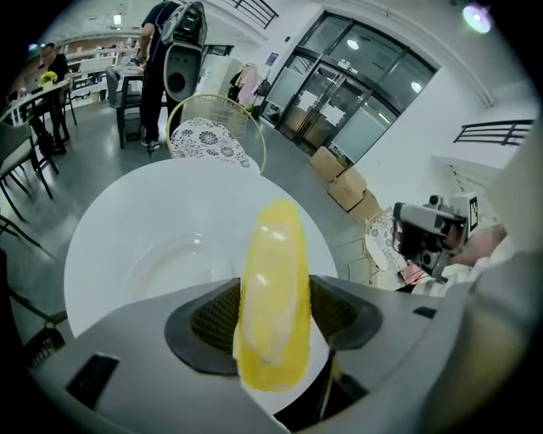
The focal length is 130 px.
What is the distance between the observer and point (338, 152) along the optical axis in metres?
3.129

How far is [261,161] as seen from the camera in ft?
6.502

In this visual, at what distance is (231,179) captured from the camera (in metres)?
0.294

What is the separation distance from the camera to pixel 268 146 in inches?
98.23

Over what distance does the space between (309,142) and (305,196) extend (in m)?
2.362

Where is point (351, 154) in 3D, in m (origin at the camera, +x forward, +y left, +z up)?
(2.993, -2.122, 1.697)

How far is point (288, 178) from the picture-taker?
209.9 centimetres

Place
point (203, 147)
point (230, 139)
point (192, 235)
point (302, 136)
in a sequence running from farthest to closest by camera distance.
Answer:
point (302, 136) > point (230, 139) > point (203, 147) > point (192, 235)

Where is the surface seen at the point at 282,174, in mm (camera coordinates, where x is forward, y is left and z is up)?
(2068, -139, 709)

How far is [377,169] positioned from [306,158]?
6.015 feet

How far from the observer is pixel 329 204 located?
2.300 m

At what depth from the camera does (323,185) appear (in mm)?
2697

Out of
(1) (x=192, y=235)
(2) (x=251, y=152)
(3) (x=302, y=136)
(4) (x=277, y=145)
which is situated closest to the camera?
(1) (x=192, y=235)

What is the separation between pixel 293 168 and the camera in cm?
242.6

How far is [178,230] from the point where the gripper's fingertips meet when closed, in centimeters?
17.1

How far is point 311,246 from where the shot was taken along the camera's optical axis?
0.960ft

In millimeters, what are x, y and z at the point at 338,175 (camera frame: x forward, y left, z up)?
(2836, -1573, 991)

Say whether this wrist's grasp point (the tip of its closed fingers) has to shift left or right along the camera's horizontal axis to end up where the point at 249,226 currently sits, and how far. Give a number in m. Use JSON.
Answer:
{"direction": "left", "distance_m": 0.055}

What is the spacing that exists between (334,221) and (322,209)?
287mm

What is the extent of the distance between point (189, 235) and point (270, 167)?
2026 mm

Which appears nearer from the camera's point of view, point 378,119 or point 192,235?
point 192,235

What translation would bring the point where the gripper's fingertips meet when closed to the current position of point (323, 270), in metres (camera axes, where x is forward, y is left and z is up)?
(0.153, -0.103, -0.067)

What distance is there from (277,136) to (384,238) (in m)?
3.414

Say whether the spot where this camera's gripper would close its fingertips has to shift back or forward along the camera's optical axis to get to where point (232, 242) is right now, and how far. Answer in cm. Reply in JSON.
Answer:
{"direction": "forward", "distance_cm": 9.7}

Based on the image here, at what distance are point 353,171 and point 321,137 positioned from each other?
4.769ft

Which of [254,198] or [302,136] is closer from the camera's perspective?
[254,198]

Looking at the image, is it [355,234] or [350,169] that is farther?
[350,169]
